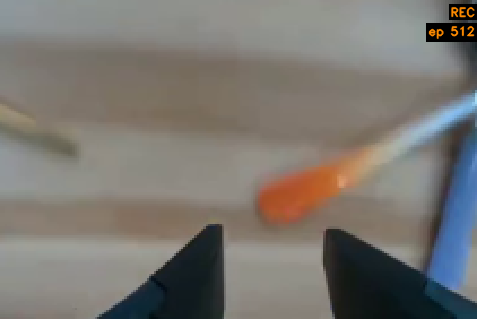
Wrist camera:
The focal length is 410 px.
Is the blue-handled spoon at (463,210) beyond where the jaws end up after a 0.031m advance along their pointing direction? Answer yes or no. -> Yes.
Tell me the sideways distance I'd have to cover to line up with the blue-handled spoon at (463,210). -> About 0.089m right.
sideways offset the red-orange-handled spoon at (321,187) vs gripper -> That's 0.021m right.
